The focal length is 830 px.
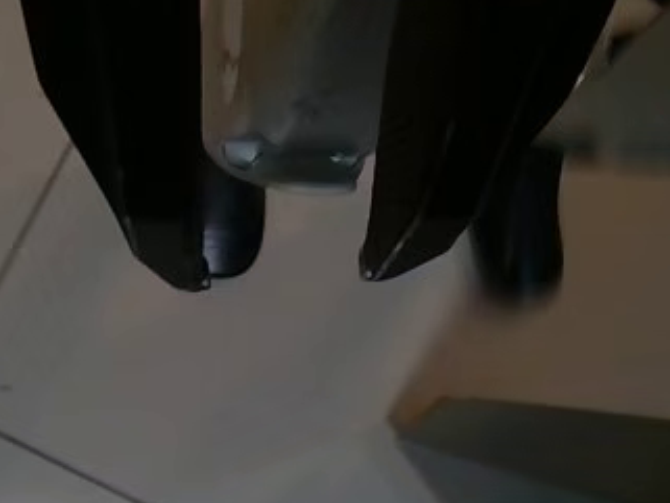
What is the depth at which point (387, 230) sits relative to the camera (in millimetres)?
100

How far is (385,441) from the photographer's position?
66.7 cm

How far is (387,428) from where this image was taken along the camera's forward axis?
0.669m

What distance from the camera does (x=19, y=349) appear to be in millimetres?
596

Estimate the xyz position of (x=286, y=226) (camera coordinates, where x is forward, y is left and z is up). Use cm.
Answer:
(66.4, 3.9, 1.9)

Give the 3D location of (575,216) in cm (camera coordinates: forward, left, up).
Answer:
(72.7, -19.5, 2.7)

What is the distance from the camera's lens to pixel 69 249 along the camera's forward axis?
24.18 inches

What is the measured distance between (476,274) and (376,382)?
0.122 metres

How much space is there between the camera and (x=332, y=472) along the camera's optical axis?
65.4cm

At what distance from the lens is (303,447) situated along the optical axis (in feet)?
2.134

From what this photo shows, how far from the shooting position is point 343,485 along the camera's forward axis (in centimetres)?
65.5

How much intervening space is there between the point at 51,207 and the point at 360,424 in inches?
11.64

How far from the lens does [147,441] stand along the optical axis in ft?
2.031

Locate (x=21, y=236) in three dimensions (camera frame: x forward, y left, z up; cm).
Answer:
(60.3, 23.5, 1.2)
